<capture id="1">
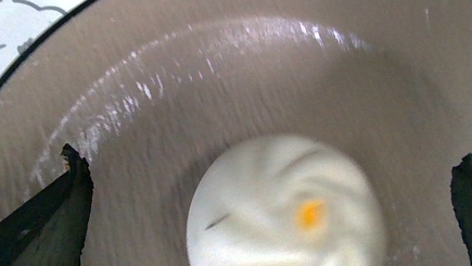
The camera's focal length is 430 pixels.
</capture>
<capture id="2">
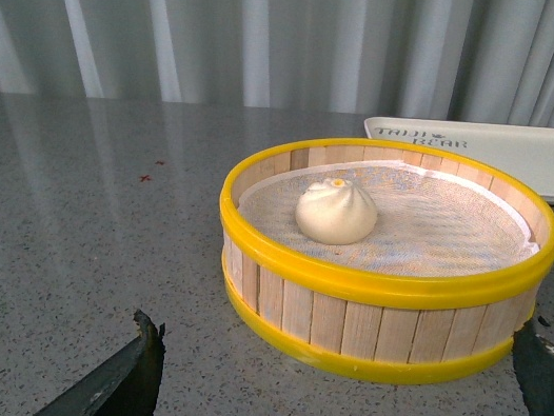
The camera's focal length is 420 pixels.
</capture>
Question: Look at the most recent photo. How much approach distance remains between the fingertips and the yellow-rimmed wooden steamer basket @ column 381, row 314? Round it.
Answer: Roughly 3 in ahead of the tips.

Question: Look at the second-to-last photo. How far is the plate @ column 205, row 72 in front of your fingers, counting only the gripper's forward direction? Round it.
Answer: Looks like 3 in.

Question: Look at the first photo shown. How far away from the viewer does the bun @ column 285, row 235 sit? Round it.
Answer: It's 4 in away.

